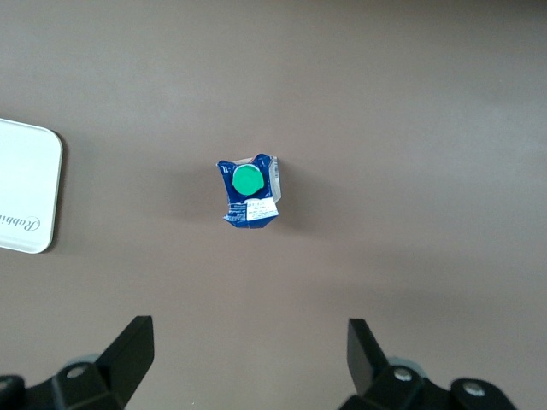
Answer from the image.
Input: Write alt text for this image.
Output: A small blue carton with a green cap lies on a plain grey-beige surface, seen from above between a robot gripper's black fingers.
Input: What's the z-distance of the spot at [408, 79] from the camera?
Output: About 526mm from the camera.
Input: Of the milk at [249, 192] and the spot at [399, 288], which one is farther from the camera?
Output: the spot at [399, 288]
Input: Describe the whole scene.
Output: The camera looks down on a plain grey-beige surface with a small blue and white carton with a green cap near the middle. A white object with rounded corners and dark lettering is cut off by the left edge. Two black gripper fingers reach in from the bottom corners, and nothing is held between them.
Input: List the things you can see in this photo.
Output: A small blue and white carton with a green cap, part of a white rounded-corner object with lettering, and two black gripper fingers are in view.
